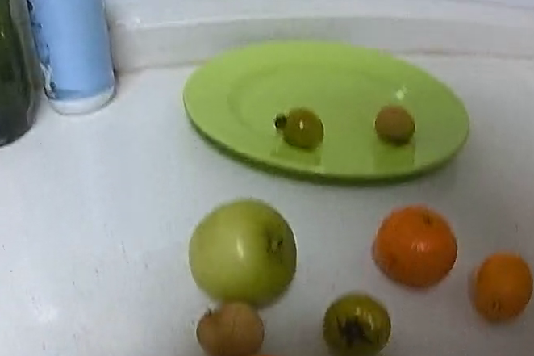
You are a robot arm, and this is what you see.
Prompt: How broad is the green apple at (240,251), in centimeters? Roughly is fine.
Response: Approximately 5 centimeters.

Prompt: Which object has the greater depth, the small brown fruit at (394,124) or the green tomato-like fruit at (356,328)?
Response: The small brown fruit.

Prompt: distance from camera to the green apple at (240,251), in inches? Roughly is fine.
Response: Approximately 8 inches.

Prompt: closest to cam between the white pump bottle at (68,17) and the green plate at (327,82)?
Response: The white pump bottle.

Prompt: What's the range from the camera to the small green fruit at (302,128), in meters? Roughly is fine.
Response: Approximately 0.31 meters.

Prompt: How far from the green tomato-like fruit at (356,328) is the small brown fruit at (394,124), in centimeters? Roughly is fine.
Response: Approximately 18 centimeters.

